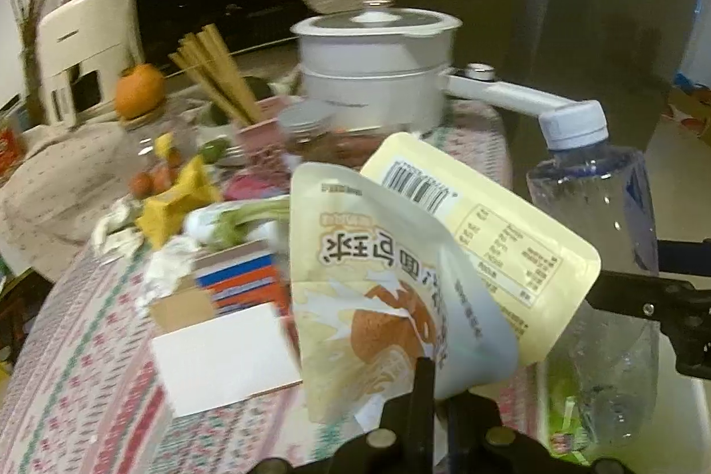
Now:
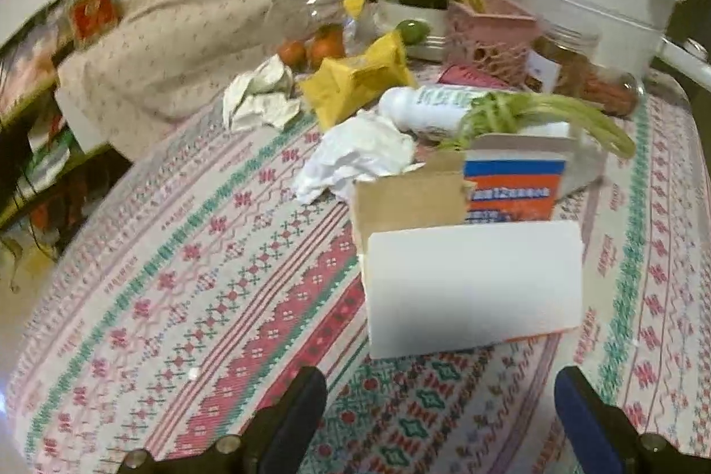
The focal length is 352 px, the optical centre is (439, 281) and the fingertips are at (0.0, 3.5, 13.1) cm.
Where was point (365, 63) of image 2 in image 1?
[174, 195]
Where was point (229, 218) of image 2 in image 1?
[104, 334]
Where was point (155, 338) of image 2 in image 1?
[73, 420]
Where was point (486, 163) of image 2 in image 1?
[214, 274]
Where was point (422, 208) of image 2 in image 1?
[187, 313]
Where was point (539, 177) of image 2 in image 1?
[257, 271]
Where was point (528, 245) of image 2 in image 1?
[240, 328]
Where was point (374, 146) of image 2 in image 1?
[163, 274]
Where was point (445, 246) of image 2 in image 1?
[190, 339]
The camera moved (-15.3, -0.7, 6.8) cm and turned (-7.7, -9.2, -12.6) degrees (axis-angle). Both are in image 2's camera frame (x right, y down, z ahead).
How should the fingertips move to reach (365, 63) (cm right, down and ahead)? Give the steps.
Same point in image 1: (174, 195)
Lens distortion: too large to triangulate
Depth by eye ≈ 26.1 cm
Right of the camera ≈ -6.5 cm
Down from the camera ≈ -19.1 cm
From the fingertips = (right, down, depth) - fingertips = (-6.5, -19.1, 26.1) - (0.0, 3.5, 13.1) = (-6.5, -22.6, 13.0) cm
Between the fingers? no
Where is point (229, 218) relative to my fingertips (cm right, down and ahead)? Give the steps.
Same point in image 1: (104, 334)
Lens distortion: too large to triangulate
Depth by eye ≈ 22.3 cm
Right of the camera ≈ -15.5 cm
Down from the camera ≈ -4.6 cm
From the fingertips = (right, down, depth) - fingertips = (-15.5, -4.6, 22.3) - (0.0, 3.5, 13.1) = (-15.5, -8.1, 9.2) cm
Between the fingers? no
